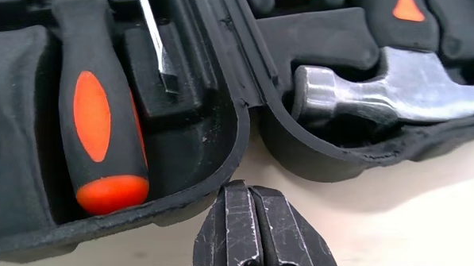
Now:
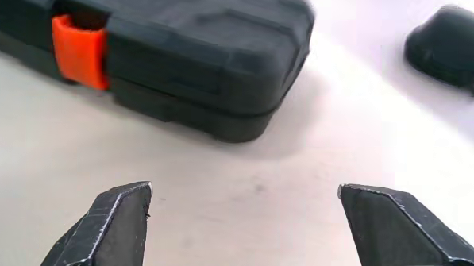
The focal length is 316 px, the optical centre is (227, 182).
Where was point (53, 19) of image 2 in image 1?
out of view
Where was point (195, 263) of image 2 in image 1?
out of view
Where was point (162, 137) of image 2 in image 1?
hidden
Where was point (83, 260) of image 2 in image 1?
on the gripper
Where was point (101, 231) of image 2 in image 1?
on the gripper
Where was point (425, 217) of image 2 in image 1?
on the gripper
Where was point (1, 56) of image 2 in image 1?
out of view
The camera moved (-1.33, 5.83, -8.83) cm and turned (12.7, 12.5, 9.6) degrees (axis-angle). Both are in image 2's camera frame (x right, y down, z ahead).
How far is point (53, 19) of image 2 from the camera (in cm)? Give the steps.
Same point in image 1: out of view, so can't triangulate
Estimated depth ≈ 17.2 cm
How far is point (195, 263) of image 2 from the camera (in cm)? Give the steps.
Same point in image 1: out of view, so can't triangulate
Estimated depth ≈ 14.0 cm
